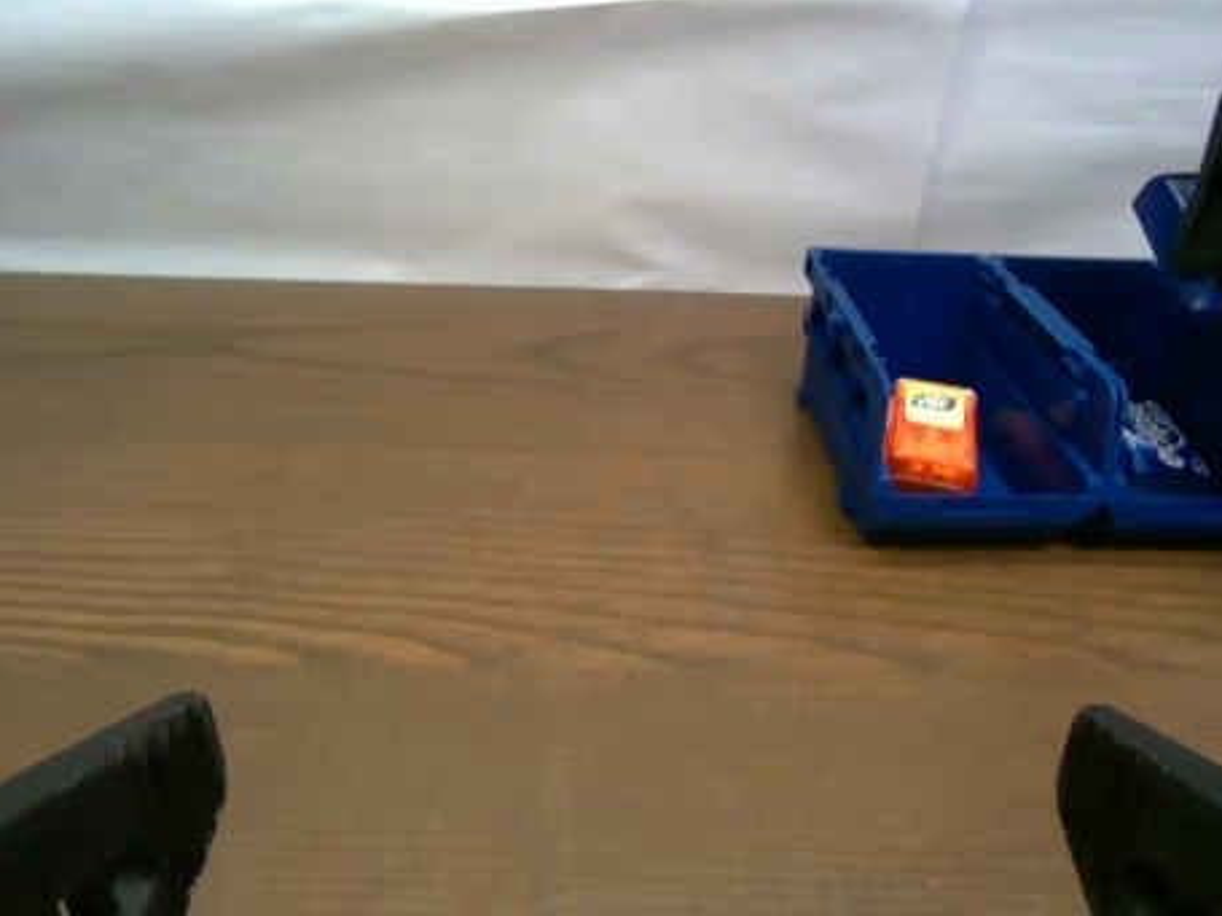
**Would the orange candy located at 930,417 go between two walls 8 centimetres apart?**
yes

